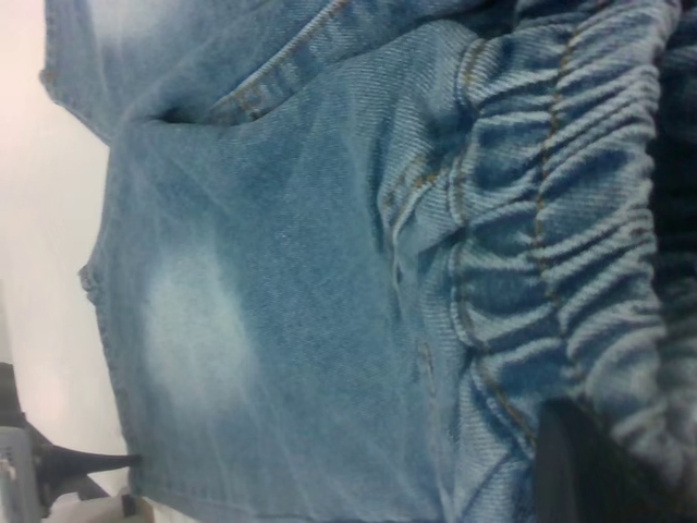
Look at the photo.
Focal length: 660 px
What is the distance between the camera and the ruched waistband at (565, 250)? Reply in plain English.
Depth: 11.2 cm.

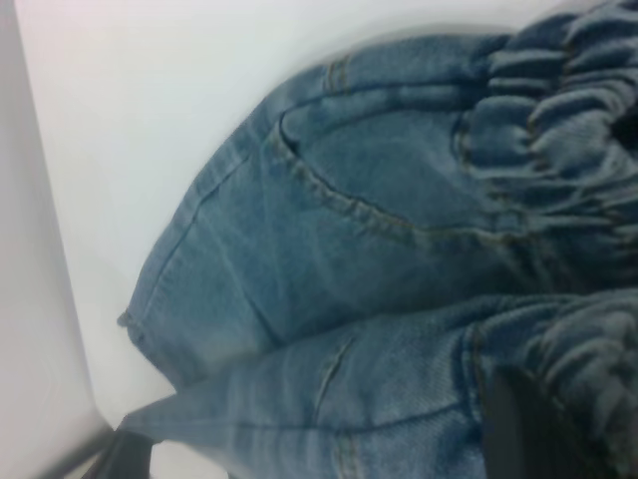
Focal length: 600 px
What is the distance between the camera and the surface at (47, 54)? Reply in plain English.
Depth: 40.1 cm.

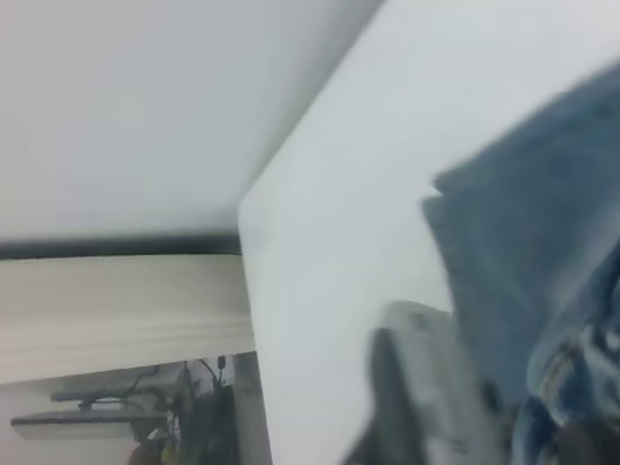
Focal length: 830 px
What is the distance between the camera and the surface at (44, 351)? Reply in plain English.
Depth: 101.8 cm.

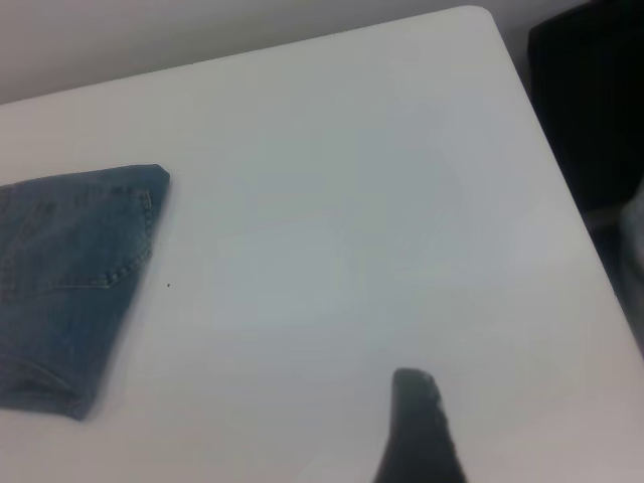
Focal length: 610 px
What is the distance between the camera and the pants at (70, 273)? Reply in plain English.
Depth: 55.7 cm.

